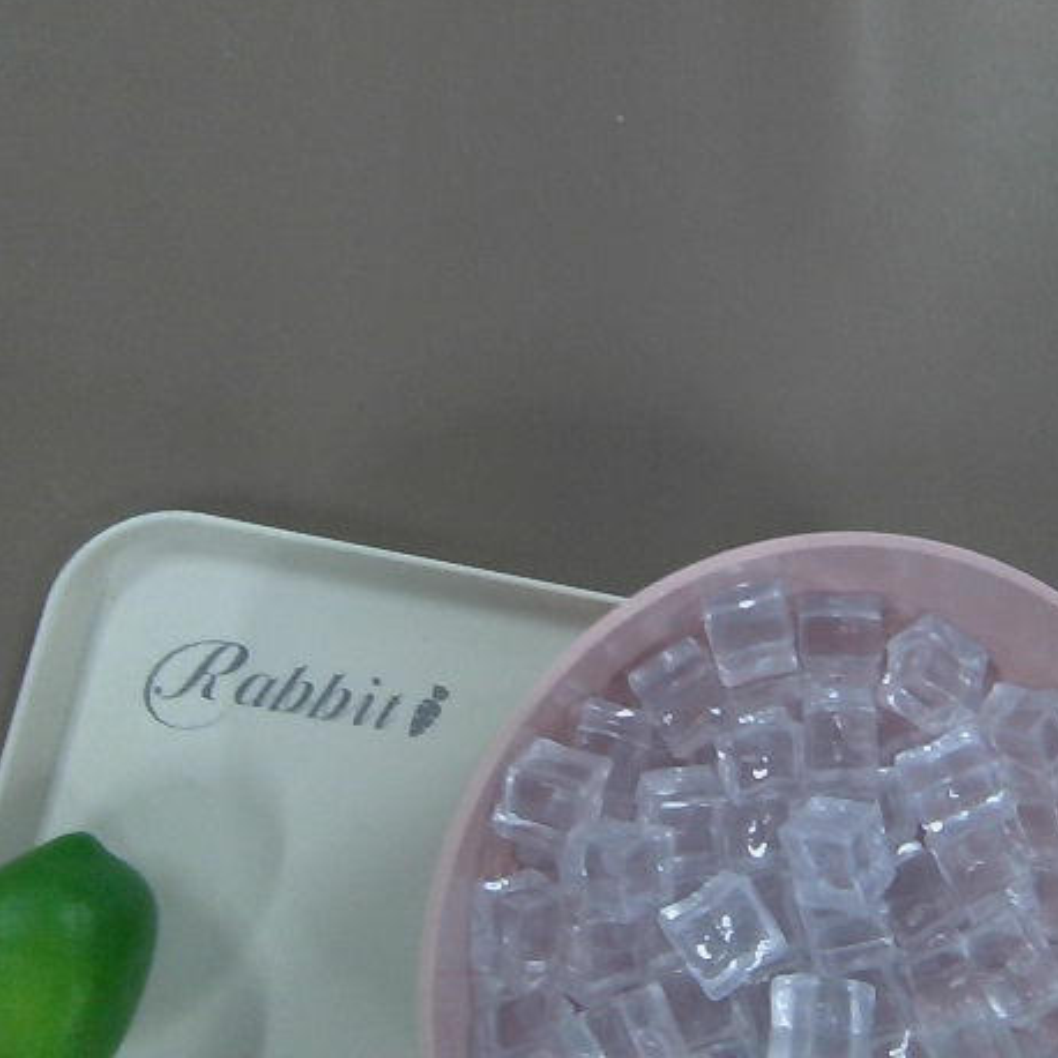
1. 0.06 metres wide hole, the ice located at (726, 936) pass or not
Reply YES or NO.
YES
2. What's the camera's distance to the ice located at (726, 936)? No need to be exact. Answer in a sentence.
Looking through the camera, the ice located at (726, 936) is about 28 centimetres away.
